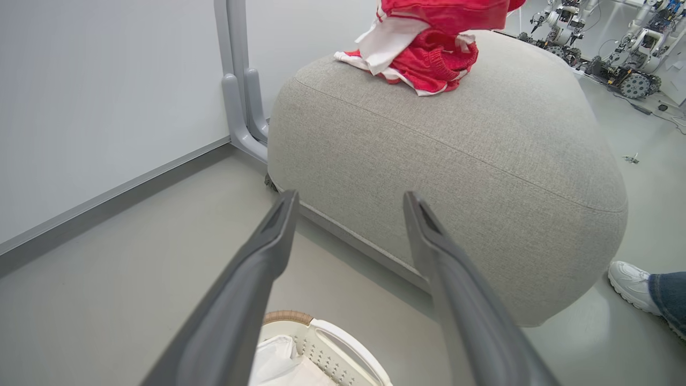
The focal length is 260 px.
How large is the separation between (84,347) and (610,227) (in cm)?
73.0

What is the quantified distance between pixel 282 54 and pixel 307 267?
57.1cm

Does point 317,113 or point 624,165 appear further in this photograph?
point 624,165

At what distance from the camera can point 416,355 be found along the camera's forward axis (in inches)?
17.26

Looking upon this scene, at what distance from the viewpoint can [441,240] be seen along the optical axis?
0.258ft

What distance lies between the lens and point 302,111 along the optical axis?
413 mm

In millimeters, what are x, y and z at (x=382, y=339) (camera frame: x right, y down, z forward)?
(67, 273, 450)

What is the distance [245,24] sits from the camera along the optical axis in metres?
0.587

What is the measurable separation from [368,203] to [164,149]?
465 millimetres

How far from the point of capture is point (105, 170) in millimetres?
473

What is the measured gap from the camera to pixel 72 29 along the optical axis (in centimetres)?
35.0

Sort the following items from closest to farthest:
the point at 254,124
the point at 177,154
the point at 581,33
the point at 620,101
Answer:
the point at 177,154, the point at 254,124, the point at 620,101, the point at 581,33

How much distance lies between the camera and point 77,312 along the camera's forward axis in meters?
0.394

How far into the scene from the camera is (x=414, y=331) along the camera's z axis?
0.470m

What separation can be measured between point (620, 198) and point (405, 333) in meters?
0.374

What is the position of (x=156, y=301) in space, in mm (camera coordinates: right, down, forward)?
(-319, 202, 430)

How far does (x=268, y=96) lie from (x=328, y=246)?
466 mm

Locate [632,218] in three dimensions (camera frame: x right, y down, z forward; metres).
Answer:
(0.991, 0.123, 0.850)

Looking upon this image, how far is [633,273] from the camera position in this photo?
1.913 feet

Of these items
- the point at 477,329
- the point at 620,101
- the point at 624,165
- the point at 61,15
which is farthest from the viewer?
the point at 620,101

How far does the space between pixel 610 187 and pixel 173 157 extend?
2.517ft

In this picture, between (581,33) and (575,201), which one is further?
(581,33)

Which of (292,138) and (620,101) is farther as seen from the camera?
(620,101)
